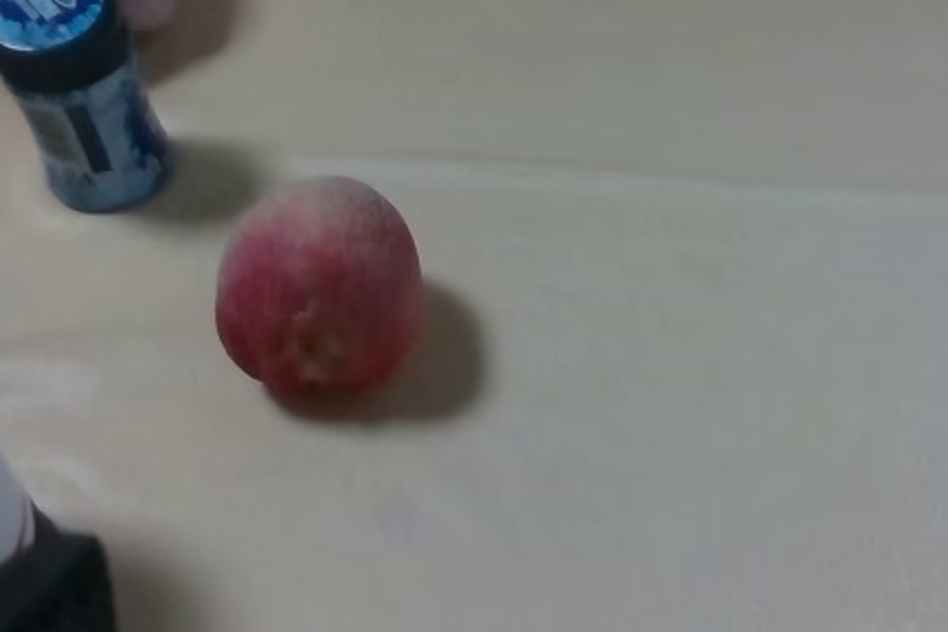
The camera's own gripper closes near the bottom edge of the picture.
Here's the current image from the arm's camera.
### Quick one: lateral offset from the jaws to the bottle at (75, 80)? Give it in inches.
7.0 in to the left.

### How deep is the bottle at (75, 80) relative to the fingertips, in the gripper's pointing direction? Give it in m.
Approximately 0.362 m.

